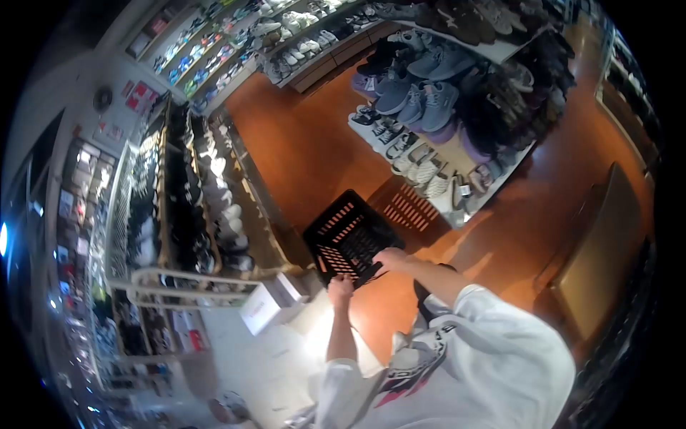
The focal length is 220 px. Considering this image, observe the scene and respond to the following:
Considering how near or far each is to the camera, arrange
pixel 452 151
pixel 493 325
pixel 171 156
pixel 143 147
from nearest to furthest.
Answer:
pixel 493 325 → pixel 452 151 → pixel 143 147 → pixel 171 156

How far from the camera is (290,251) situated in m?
1.56

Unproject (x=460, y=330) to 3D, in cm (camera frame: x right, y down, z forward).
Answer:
(21.4, 20.1, 29.0)

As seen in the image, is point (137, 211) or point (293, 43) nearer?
point (137, 211)

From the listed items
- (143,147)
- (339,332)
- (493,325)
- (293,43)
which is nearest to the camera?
(493,325)

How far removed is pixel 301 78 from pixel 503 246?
2.18 meters

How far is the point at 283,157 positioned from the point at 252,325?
4.375ft

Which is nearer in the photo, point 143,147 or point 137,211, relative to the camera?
point 137,211

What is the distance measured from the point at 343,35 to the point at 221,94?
1.92m

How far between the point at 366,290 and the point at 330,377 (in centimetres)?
95.9

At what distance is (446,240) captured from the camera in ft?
4.08

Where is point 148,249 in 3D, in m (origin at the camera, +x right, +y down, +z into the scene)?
(-0.785, 0.151, 0.660)

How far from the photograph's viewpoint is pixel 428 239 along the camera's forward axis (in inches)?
51.18

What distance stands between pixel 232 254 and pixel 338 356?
952 mm

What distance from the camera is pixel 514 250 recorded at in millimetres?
1020

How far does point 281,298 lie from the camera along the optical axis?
4.146 ft

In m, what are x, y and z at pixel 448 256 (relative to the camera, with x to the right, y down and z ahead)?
(0.694, 0.268, 1.210)

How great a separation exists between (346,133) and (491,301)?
1.55 m

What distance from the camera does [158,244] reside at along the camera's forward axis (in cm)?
69.1

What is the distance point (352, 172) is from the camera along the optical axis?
1.50m

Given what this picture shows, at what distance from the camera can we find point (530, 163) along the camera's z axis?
1010 millimetres

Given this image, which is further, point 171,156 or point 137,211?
point 171,156

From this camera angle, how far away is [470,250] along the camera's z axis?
115.1cm
